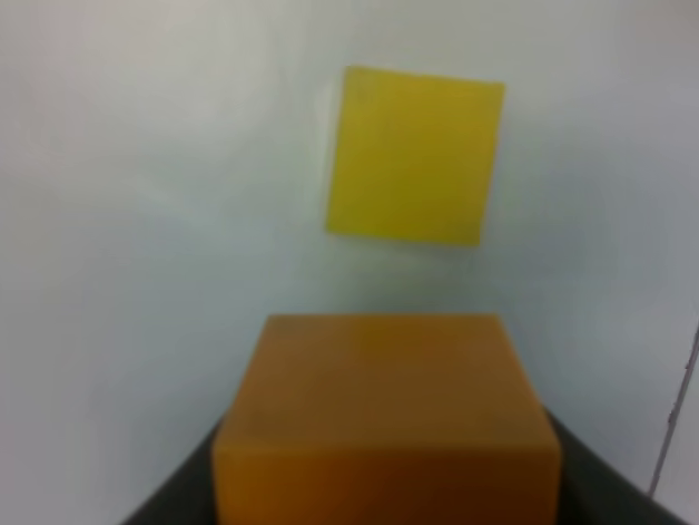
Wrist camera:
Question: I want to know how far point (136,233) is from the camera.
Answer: Approx. 8.2 in.

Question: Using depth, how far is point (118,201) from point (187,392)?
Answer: Approx. 2.5 in.

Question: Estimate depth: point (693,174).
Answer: Approx. 8.6 in.

